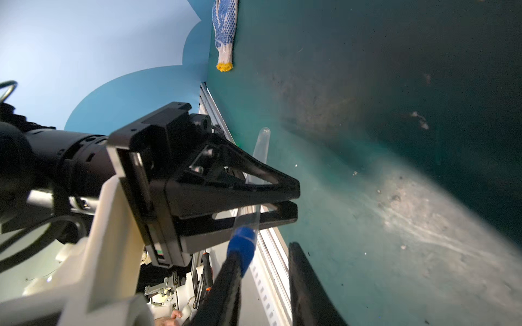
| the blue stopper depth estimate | 9 cm |
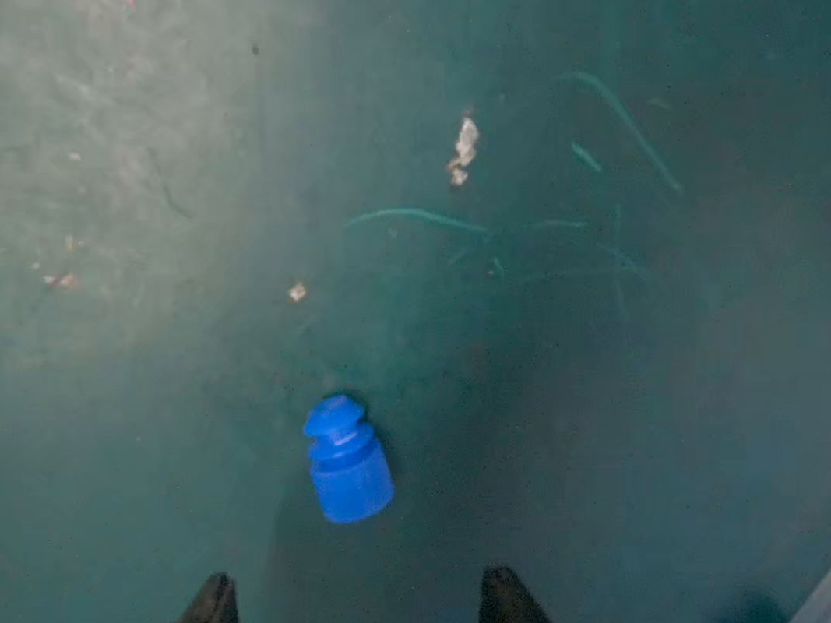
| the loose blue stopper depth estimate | 11 cm |
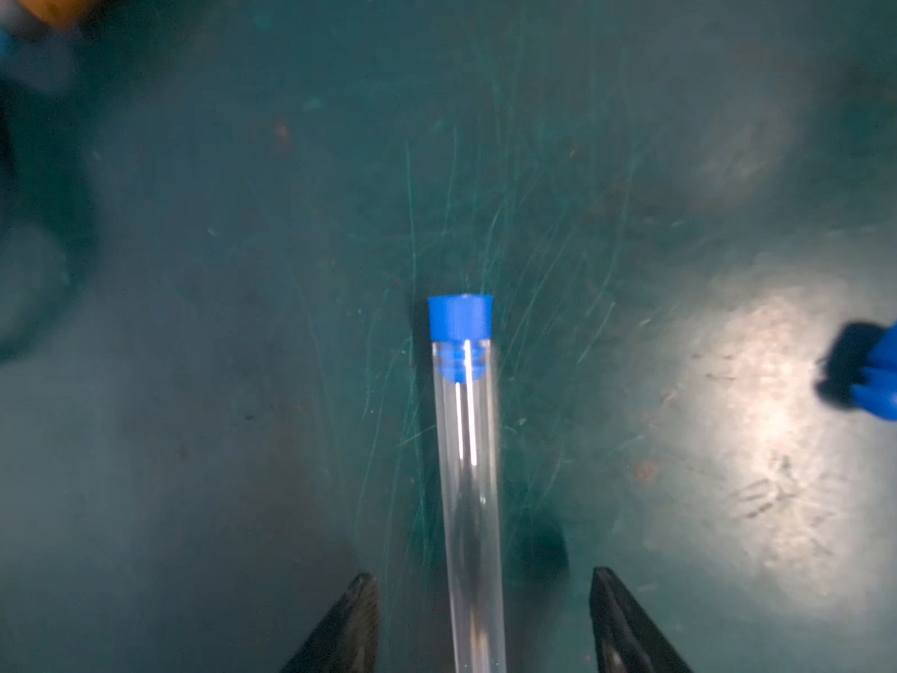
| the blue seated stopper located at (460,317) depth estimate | 9 cm |
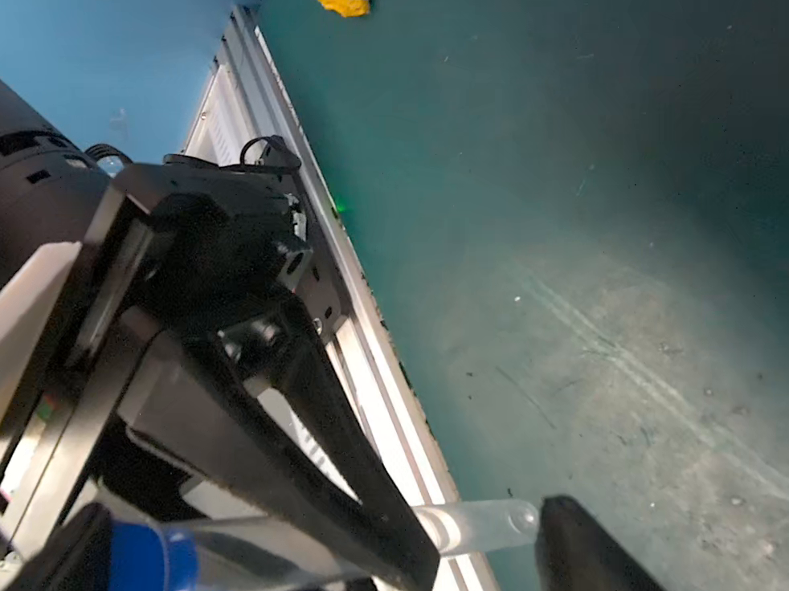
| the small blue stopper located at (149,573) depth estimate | 9 cm |
